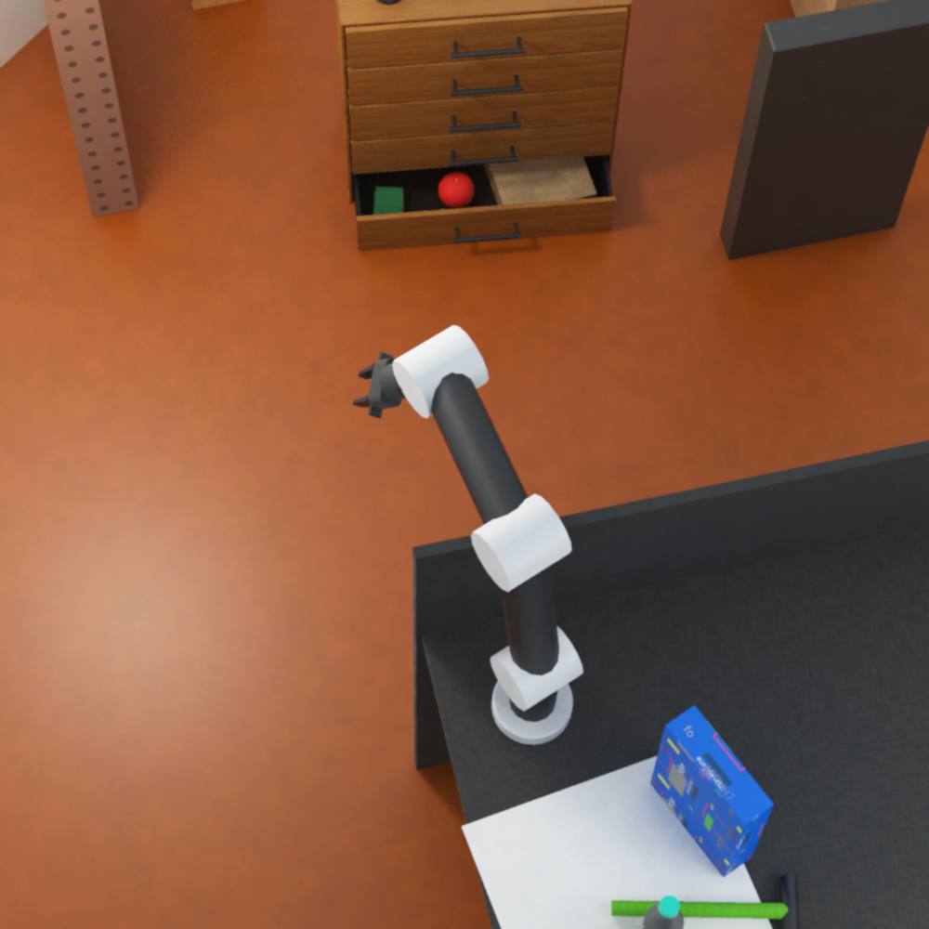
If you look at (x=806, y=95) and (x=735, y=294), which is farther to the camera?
(x=735, y=294)

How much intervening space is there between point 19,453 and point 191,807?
0.83 metres

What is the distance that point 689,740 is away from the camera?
374.7 cm

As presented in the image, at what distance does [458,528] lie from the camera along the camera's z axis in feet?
16.28

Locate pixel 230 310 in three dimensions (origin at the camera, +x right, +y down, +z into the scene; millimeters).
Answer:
(-482, -317, 5163)

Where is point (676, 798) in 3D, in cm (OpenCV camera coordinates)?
(33.3, 52.3, 392.4)

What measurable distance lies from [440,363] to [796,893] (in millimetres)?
1012

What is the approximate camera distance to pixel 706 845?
392.8 centimetres

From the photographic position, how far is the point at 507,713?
158.34 inches

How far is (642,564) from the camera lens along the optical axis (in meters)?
4.07

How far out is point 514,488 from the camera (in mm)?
3604

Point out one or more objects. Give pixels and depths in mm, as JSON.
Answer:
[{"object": "hammer", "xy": [727, 909], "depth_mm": 3898}, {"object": "bottle", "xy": [664, 915], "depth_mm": 3691}]

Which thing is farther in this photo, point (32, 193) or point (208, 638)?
point (32, 193)

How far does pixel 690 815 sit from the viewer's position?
3909 millimetres

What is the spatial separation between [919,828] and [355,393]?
5.317 feet

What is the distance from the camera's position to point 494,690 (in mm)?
4040

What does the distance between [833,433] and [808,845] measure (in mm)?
1296

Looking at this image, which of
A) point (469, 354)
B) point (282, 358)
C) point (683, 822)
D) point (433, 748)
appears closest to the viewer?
point (469, 354)
